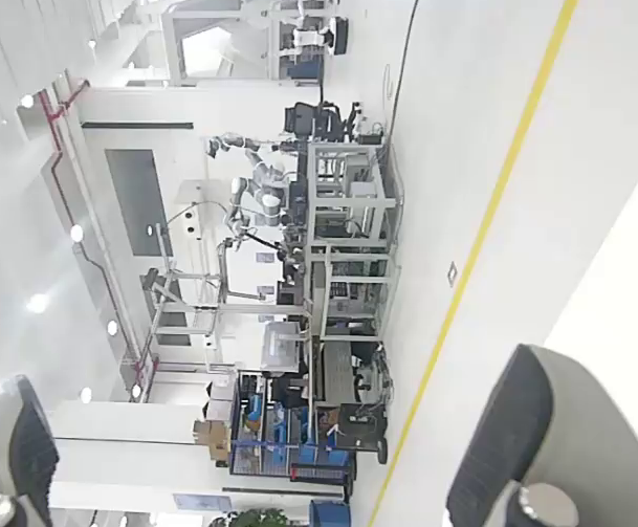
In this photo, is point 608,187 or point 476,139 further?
point 476,139

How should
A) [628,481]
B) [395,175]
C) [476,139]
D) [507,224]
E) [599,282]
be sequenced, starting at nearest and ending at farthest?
[628,481] < [599,282] < [507,224] < [476,139] < [395,175]

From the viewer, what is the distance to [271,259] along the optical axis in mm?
5383

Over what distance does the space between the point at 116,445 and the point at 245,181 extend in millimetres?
3785

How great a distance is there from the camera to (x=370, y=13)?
523.4 centimetres

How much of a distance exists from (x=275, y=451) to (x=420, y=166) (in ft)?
12.073

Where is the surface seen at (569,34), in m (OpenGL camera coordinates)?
(0.868, 0.784, -1.976)

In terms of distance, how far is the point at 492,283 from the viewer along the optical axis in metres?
2.413

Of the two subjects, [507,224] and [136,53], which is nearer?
[507,224]

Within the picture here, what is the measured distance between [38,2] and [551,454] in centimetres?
612.8

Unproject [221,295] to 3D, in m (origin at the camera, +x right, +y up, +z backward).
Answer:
(-1.134, -0.408, -5.232)

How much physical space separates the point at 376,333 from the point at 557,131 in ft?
10.260

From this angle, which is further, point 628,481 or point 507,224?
point 507,224

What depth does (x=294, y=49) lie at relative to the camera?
666.3 cm

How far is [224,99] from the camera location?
6.752 metres

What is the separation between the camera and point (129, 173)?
6.836 meters

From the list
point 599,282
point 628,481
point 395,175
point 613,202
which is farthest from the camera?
point 395,175

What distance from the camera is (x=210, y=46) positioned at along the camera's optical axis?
654.6cm

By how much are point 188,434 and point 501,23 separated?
5.274m

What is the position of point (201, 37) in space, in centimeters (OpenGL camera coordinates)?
(-158.7, 285.5, -648.7)

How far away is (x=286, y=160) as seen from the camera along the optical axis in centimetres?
538.5

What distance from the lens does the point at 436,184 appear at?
10.973 feet

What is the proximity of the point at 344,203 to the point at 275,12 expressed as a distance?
331.4 centimetres
